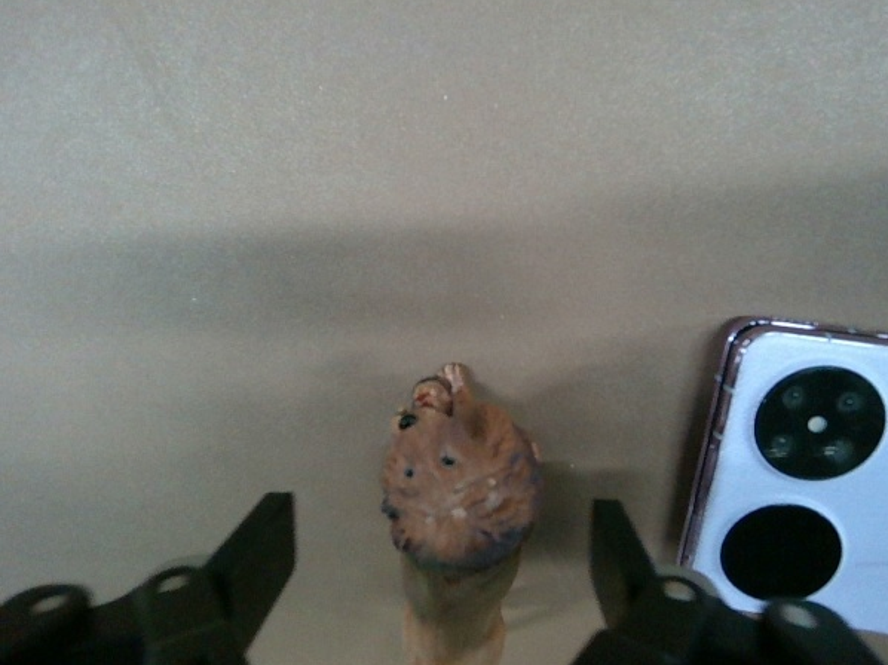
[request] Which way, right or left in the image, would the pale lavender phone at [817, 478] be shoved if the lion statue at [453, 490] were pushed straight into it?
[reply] right
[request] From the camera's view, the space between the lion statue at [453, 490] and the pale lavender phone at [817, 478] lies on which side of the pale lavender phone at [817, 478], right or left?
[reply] left
